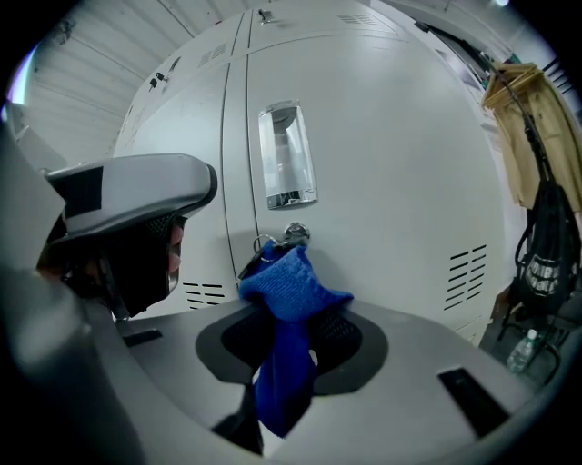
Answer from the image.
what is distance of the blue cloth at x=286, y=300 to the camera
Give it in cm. around 7.6 centimeters
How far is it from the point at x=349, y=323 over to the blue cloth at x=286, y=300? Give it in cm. around 3.7 centimeters
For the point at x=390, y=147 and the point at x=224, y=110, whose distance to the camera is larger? the point at x=224, y=110
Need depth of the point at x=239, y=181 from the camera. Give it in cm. around 11.9 centimeters
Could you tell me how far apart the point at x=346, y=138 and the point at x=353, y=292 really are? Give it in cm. around 13.0 centimeters
